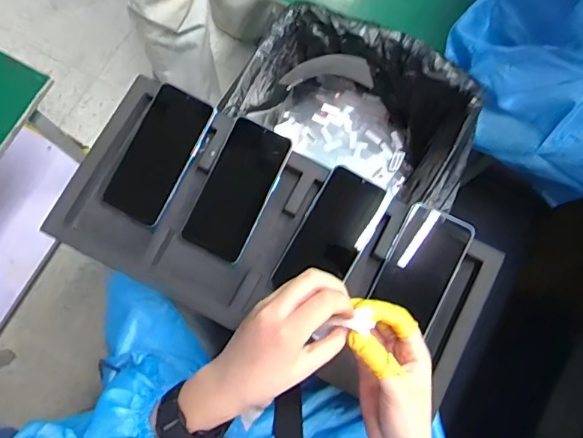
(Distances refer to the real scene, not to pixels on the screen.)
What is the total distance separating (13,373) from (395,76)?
1094mm

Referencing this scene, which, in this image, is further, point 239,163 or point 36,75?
point 36,75

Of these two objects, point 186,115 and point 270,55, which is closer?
point 186,115

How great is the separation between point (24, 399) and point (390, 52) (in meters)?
1.116

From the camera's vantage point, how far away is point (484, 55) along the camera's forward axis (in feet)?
2.210

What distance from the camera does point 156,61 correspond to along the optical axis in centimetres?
105.1

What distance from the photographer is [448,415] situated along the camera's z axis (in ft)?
4.045

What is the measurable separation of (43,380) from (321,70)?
0.966 m

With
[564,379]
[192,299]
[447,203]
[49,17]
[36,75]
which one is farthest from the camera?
[49,17]

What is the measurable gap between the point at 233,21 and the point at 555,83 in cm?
86.1

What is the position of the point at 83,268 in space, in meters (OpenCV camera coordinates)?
(-0.516, 0.122, 1.193)

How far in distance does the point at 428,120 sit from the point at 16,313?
1054 millimetres

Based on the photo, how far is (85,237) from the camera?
22.00 inches

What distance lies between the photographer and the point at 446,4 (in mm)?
962

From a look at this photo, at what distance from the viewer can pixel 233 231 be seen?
566 millimetres

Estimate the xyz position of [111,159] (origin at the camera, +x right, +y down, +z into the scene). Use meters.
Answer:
(-0.222, -0.073, 0.592)

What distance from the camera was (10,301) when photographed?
42.69 inches

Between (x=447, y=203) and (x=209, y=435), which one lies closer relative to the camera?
(x=209, y=435)

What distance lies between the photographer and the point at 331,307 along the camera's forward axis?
0.352 meters

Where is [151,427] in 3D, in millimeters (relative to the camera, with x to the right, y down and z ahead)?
(-113, 169, 389)

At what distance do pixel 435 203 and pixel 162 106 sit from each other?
0.371 metres

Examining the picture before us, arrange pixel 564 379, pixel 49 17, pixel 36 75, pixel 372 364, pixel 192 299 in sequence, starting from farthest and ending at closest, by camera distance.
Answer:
pixel 49 17, pixel 564 379, pixel 36 75, pixel 192 299, pixel 372 364

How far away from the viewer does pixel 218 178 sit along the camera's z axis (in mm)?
574
